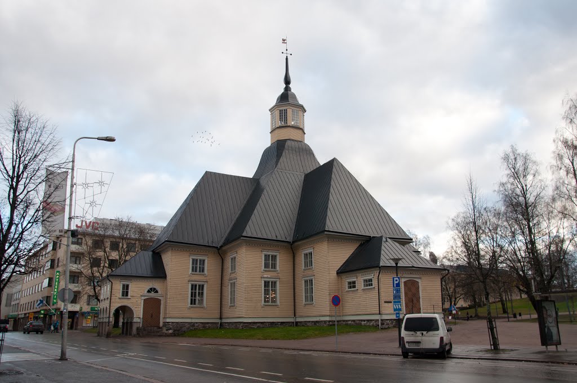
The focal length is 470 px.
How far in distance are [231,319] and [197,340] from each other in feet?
22.1

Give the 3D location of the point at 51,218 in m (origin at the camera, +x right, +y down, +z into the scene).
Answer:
(-11.10, 1.28, 22.02)

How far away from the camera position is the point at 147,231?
6438 cm

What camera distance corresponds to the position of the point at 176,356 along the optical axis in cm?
1831

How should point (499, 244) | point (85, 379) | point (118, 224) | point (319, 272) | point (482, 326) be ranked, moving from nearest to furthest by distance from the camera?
point (85, 379)
point (482, 326)
point (319, 272)
point (499, 244)
point (118, 224)

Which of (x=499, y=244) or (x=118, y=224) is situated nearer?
(x=499, y=244)

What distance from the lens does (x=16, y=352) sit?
69.3 ft

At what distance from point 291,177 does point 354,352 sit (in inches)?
1000

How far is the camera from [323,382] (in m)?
10.5

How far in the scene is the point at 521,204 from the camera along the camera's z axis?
37.6 m

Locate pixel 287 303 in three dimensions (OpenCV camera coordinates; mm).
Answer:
(-112, 8913, 37438)

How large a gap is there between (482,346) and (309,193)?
2324 centimetres

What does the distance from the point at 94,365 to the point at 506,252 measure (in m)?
36.3

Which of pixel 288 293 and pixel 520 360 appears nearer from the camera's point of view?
pixel 520 360

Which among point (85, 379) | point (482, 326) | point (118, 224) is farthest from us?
point (118, 224)

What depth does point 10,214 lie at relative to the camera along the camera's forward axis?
19531 mm

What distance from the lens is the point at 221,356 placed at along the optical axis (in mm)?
18234

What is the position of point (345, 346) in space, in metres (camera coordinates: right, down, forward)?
(2.75, 7.44, 22.59)

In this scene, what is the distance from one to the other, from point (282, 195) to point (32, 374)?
30010mm

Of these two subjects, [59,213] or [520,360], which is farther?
[59,213]

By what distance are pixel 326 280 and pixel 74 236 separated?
20.3 m

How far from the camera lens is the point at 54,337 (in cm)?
4062

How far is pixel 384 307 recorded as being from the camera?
100 ft
